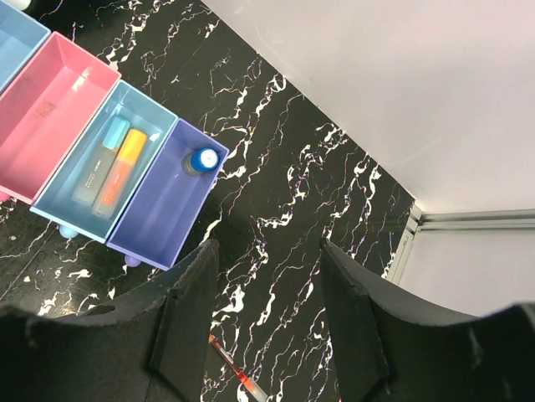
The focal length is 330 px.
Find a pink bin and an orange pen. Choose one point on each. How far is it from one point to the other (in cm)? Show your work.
Pink bin: pixel (54, 96), depth: about 38.9 cm
Orange pen: pixel (129, 154), depth: about 40.8 cm
Gap across the image: about 10.6 cm
Depth gap = 40.8 - 38.9 = 1.9 cm
Straight-line distance = sqrt(gap across the image^2 + depth gap^2) = sqrt(10.6^2 + 1.9^2) = 10.8 cm
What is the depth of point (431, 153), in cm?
54.7
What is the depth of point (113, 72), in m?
0.36
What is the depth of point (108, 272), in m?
0.41
